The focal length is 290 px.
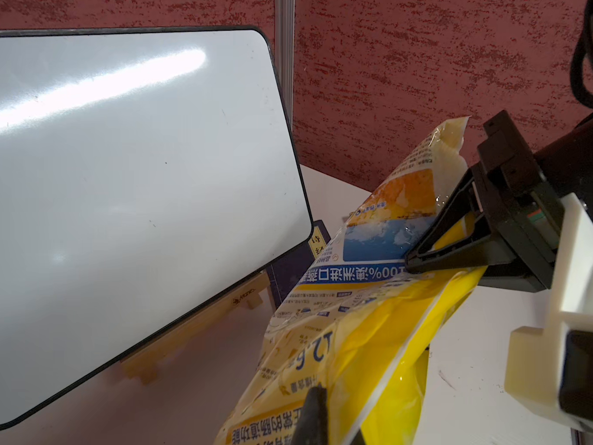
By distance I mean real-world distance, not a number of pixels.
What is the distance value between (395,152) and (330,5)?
0.325 m

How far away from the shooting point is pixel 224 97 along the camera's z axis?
389 millimetres

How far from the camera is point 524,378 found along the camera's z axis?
0.362 feet

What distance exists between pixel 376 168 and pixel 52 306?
0.656 meters

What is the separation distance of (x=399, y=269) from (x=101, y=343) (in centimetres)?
31.8

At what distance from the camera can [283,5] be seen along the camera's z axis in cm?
66.6

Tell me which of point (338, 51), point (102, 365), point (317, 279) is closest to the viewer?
point (317, 279)

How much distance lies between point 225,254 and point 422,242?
0.905ft

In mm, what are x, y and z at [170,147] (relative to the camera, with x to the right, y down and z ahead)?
(-142, -80, 355)

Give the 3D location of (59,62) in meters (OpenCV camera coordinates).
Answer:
(-0.211, -0.135, 0.294)

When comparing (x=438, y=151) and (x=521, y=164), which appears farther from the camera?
(x=438, y=151)

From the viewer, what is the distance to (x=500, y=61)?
499 mm

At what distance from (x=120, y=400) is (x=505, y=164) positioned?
0.440 metres

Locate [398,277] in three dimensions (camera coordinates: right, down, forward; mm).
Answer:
(76, 38, 207)

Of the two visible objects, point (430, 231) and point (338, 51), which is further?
point (338, 51)

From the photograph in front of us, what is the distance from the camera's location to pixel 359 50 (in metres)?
0.634

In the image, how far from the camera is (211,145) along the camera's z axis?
15.09 inches

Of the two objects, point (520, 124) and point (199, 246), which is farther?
point (520, 124)

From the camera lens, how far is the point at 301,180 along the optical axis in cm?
47.4

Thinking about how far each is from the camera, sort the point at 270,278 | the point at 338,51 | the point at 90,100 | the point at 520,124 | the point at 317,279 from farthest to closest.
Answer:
the point at 338,51
the point at 520,124
the point at 270,278
the point at 90,100
the point at 317,279

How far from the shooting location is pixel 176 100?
0.355 metres

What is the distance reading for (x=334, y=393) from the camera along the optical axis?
8.5cm

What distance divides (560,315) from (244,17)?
68.7cm
